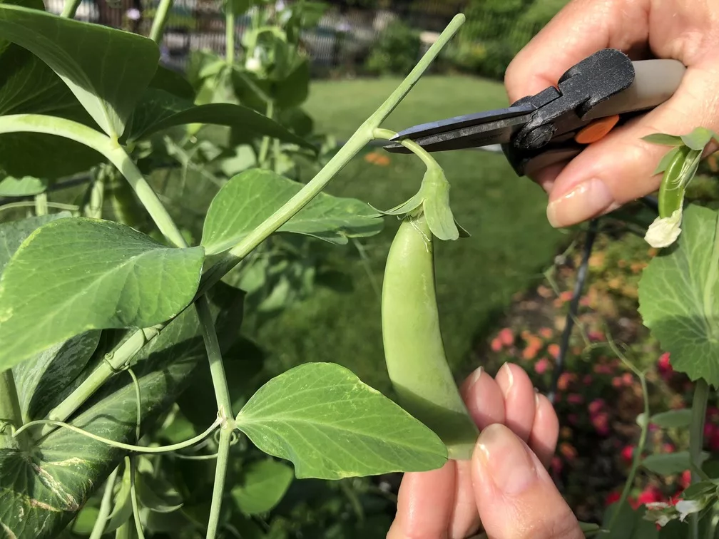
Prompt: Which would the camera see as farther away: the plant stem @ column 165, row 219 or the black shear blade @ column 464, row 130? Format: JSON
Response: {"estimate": "black shear blade"}

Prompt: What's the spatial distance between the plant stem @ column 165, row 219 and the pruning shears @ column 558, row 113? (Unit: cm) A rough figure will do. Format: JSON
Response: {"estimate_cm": 13}

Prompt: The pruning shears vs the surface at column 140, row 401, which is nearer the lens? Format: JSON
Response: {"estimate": "surface at column 140, row 401"}

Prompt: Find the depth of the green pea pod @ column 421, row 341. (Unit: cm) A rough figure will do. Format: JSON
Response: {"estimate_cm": 22}

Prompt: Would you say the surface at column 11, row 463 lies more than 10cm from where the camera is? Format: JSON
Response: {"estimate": true}

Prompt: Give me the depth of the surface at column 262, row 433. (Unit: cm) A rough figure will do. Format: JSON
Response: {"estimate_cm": 19}

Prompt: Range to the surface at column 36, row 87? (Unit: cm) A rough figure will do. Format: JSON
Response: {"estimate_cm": 22}

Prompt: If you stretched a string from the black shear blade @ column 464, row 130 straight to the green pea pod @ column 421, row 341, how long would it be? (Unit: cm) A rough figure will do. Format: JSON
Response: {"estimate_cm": 7}

